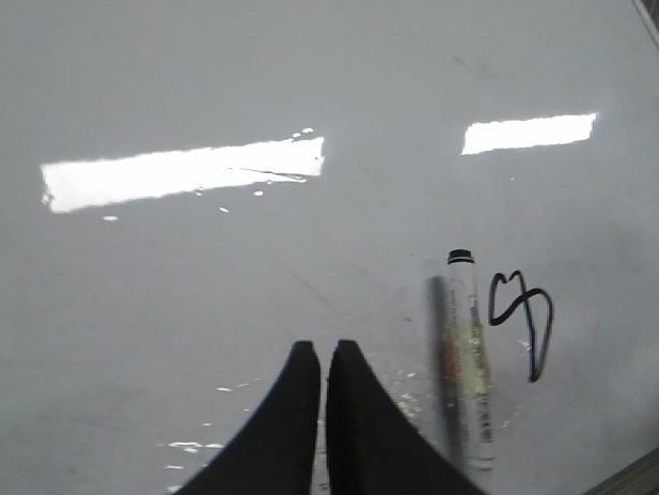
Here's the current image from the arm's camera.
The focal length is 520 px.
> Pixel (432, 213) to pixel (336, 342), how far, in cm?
11.3 centimetres
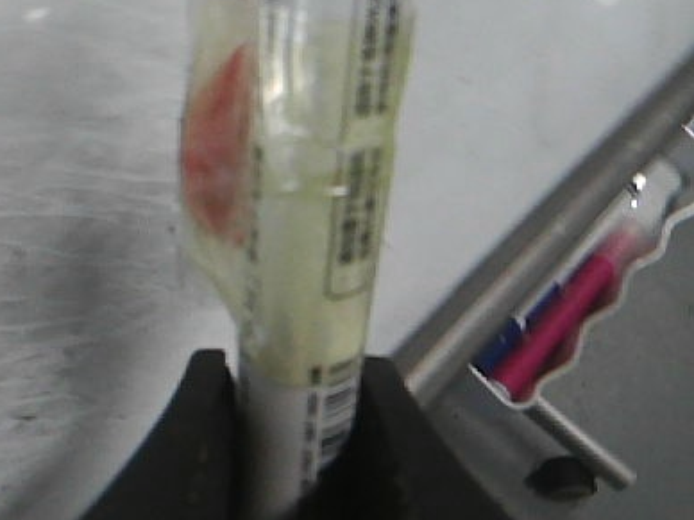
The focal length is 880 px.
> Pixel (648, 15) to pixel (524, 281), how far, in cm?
9.5 centimetres
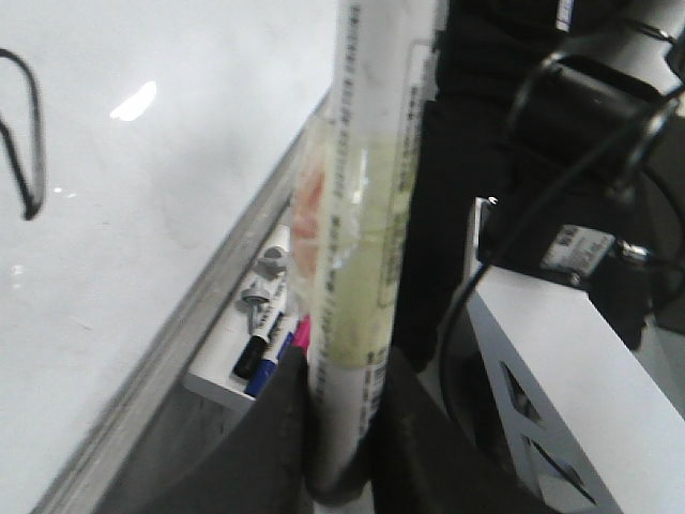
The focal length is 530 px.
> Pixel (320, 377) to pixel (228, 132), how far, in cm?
23.3 centimetres
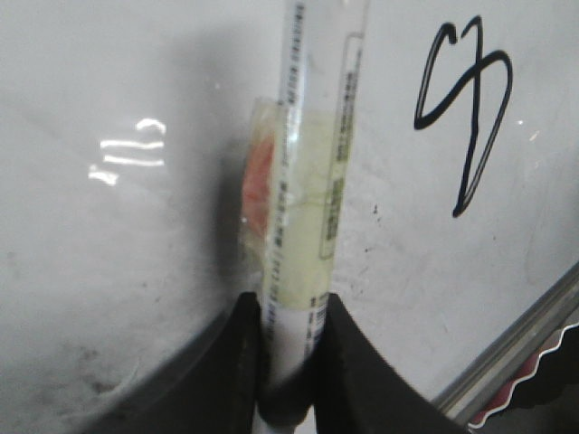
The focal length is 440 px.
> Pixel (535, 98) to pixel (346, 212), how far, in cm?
11.5 centimetres
